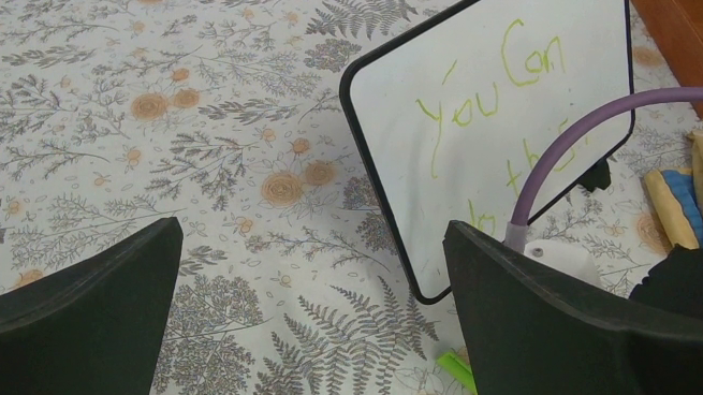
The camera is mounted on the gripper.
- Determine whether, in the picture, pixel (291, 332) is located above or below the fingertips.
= below
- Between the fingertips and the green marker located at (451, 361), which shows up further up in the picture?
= the fingertips
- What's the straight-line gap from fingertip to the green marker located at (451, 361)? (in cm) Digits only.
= 27.0
